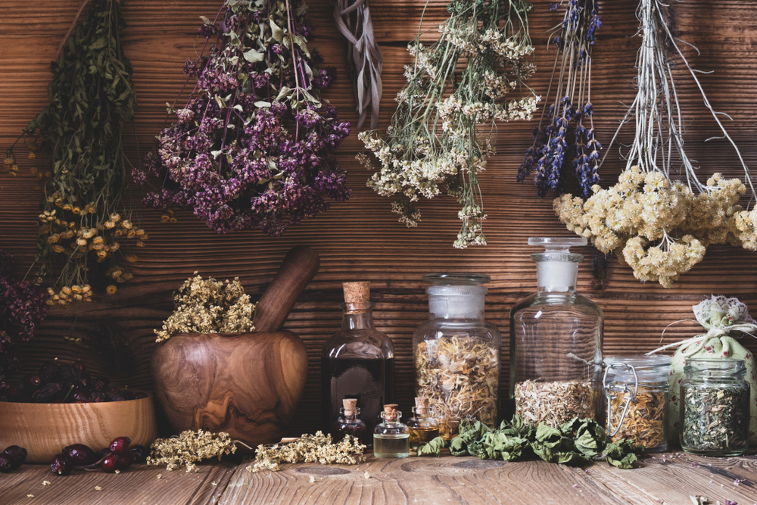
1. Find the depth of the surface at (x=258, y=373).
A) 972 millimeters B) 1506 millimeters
A
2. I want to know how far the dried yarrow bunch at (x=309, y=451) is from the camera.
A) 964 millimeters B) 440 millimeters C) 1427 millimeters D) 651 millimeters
A
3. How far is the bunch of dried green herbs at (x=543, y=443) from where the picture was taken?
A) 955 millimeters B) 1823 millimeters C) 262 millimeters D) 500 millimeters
A
